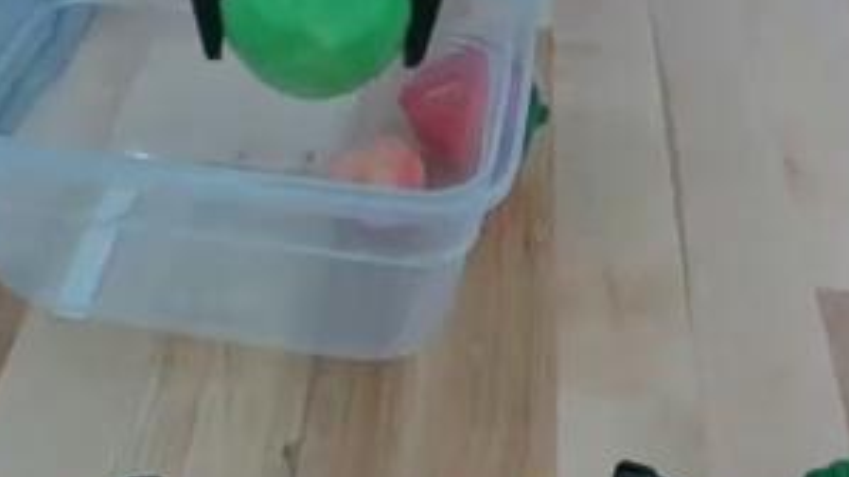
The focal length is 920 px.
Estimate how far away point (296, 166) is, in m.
0.356
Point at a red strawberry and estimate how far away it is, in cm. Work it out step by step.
Position in the image: (444, 89)
Edge pixels: (442, 58), (442, 163)
Size in pixels = 163 - 58 = 105 px
Actual size ≈ 3.5 cm
Depth = focal length · actual size / size in pixels = 920 · 3.5 / 105 = 30.7 cm
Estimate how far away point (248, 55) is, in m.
0.233
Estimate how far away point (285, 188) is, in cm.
22.3
